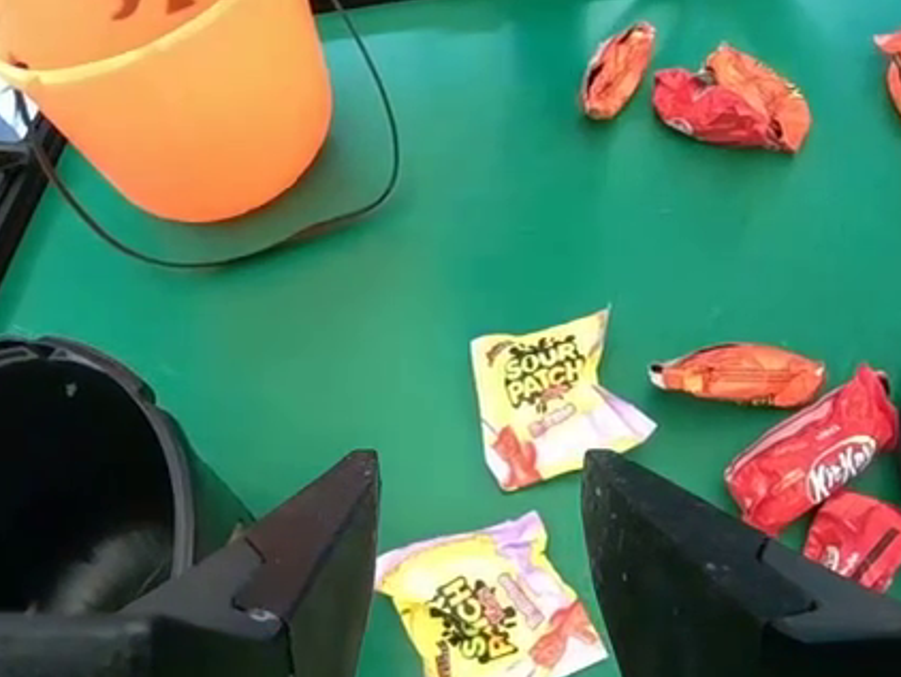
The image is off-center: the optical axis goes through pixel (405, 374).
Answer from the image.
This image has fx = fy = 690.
Operator: Along the camera axes (x right, y down, z forward), how far is the red candy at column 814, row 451 from the camera in each direction? Give signed values in centimetres.
Robot: 16.2, 3.0, 27.2
